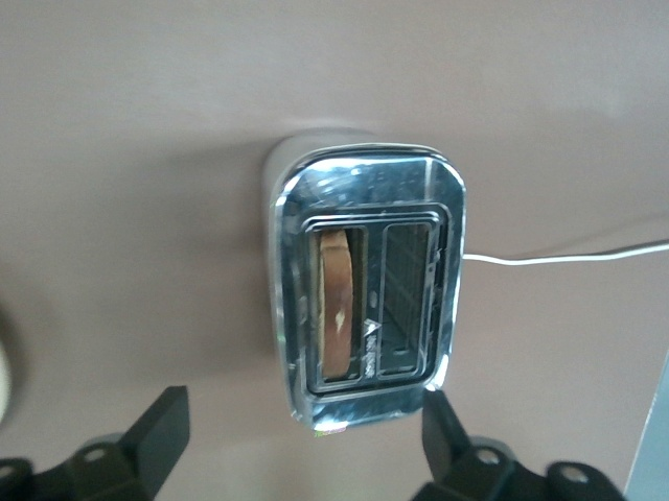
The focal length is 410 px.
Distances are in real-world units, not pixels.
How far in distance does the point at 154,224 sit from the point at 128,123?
0.358 ft

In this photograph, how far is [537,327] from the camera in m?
0.617

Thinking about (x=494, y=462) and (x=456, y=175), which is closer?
(x=494, y=462)

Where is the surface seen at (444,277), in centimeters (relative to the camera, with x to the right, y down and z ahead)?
(9.0, 2.1, 34.0)

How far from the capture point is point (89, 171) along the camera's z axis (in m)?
0.419

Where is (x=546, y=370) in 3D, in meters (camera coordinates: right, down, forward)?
(0.338, 0.191, 0.650)

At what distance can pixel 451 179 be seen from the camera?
309 millimetres

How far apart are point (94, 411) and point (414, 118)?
0.537 metres

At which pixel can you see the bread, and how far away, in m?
[335, 304], 0.312 m

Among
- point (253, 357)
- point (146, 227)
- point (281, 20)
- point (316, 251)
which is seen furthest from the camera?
point (253, 357)

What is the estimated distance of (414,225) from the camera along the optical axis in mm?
332

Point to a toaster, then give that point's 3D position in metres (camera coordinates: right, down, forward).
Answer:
[361,403], at (0.022, 0.137, 0.364)

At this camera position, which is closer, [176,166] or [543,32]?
[176,166]

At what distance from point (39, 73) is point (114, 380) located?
351mm

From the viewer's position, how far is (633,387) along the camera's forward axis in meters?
0.709

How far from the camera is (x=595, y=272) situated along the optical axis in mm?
606

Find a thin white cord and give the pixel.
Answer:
(564,259)

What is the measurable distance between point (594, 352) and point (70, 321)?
0.763 m

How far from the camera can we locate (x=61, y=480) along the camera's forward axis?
10.5 cm

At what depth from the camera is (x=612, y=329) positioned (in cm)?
65.1
